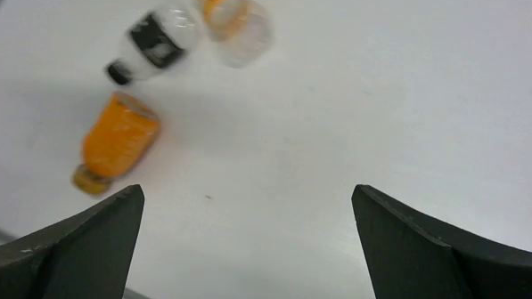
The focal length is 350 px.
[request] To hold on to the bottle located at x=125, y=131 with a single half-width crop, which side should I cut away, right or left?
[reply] right
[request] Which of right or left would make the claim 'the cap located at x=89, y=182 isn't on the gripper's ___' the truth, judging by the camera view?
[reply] right
